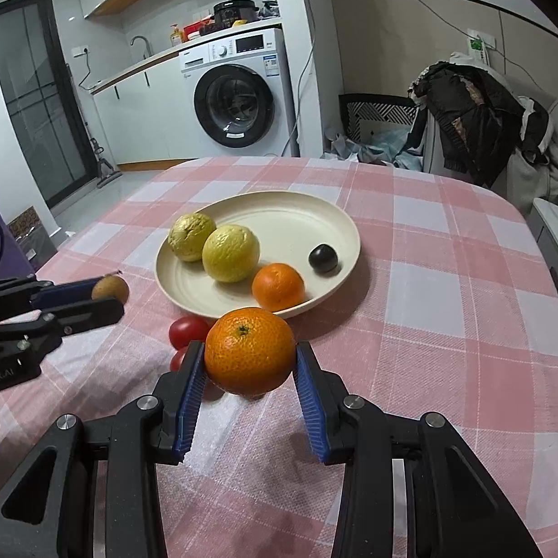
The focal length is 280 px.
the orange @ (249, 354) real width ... 3.7cm
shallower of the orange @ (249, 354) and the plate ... the orange
